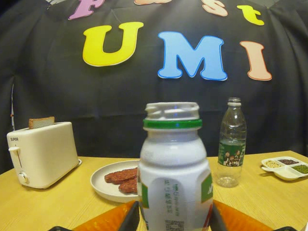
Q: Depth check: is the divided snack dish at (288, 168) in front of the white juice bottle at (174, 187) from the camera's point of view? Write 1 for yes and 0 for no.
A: 0
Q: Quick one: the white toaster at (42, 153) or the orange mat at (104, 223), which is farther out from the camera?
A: The white toaster.
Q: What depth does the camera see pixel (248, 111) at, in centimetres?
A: Approx. 65.2 cm.
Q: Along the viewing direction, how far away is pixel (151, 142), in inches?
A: Approx. 3.9 in.
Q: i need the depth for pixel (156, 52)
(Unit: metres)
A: Approx. 0.654 m.
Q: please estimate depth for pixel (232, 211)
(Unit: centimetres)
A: Approx. 8.7 cm.
